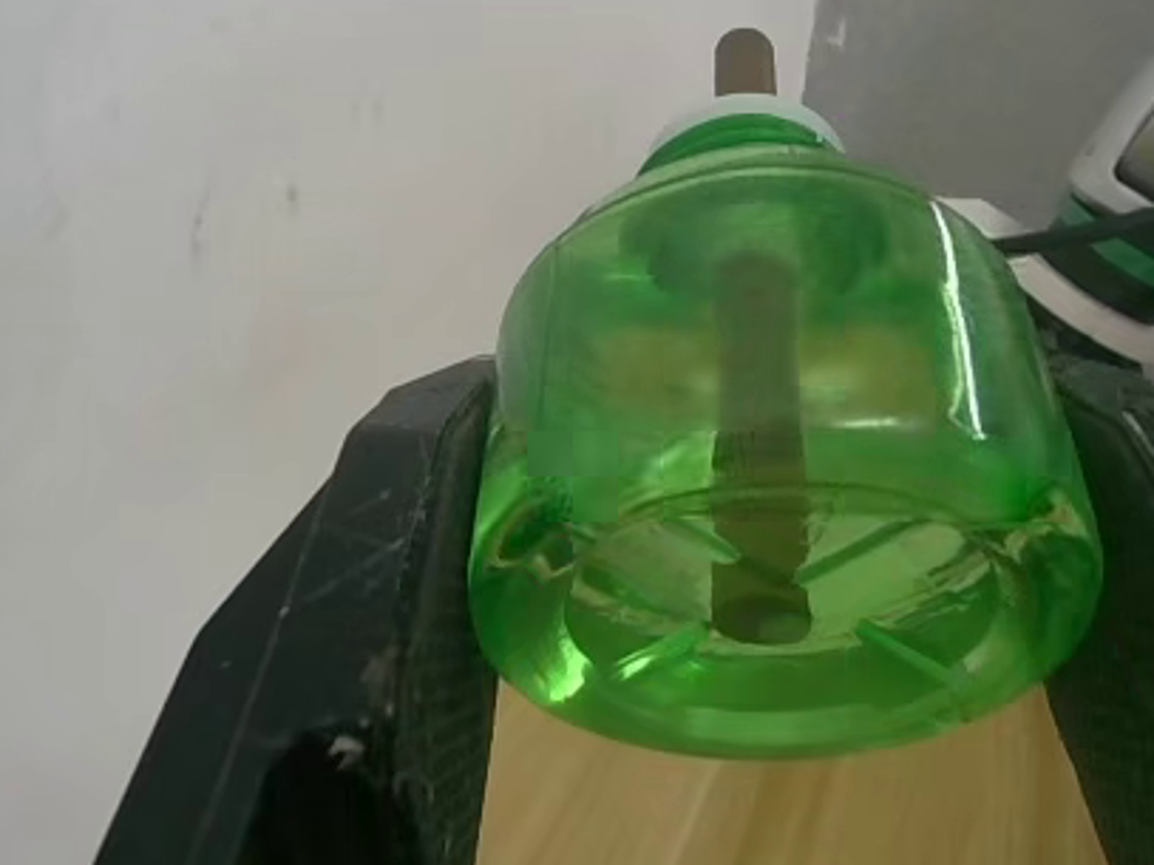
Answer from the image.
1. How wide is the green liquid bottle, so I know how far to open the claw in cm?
Approximately 3.9 cm.
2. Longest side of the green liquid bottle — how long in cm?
Approximately 5.6 cm.
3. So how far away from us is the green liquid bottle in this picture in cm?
Approximately 7.2 cm.
